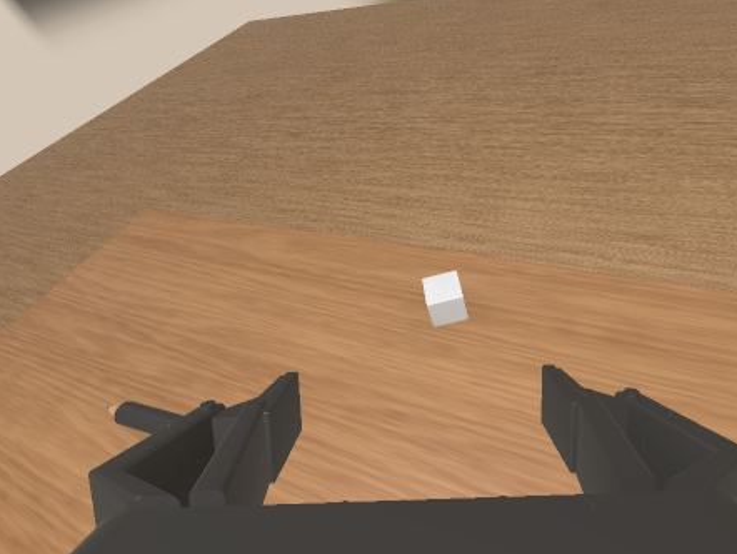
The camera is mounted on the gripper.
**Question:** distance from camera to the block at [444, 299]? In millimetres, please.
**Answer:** about 277 mm

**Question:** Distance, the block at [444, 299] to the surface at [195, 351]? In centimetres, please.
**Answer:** about 21 cm

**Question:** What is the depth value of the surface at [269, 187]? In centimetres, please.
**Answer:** about 241 cm

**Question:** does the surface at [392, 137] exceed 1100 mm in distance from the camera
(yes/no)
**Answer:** yes

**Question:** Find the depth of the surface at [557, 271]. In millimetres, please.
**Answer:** about 292 mm

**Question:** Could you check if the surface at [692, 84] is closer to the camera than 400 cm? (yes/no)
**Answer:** yes

